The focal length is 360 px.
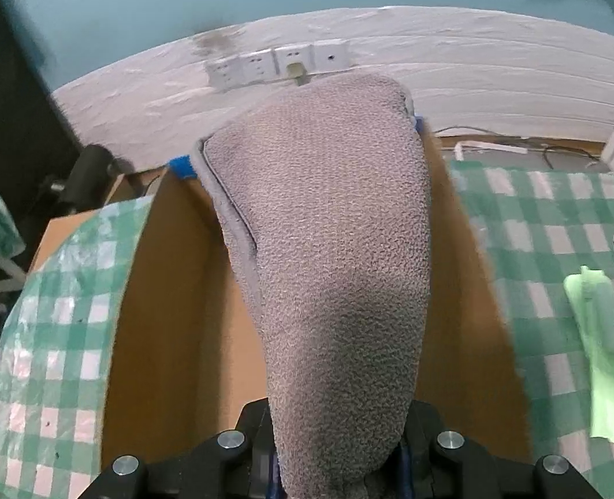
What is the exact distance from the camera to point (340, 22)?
670 millimetres

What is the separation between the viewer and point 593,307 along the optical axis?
253 mm

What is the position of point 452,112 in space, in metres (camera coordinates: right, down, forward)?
(0.377, -0.372, 0.839)

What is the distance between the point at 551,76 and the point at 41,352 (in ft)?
3.83

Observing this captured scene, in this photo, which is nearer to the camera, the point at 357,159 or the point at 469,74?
the point at 357,159

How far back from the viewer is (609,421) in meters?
0.19

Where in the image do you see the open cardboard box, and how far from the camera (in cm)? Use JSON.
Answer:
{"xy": [178, 331], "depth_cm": 27.6}

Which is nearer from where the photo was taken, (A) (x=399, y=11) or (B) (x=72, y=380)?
(B) (x=72, y=380)

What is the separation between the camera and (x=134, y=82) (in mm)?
784

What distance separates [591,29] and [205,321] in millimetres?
1027

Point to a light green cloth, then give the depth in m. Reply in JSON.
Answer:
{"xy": [606, 354], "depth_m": 0.224}

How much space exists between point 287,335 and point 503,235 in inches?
11.10

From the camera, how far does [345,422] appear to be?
7.9 centimetres

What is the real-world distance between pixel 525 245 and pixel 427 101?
0.66 metres

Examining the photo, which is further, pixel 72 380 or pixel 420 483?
pixel 72 380

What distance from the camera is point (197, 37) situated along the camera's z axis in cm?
69.8

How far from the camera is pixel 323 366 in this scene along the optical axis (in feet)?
0.28

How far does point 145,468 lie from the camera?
0.07m

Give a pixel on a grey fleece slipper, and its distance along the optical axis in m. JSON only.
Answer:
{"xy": [334, 285], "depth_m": 0.094}

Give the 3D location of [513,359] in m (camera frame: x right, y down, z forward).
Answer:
(0.099, 0.052, 0.144)
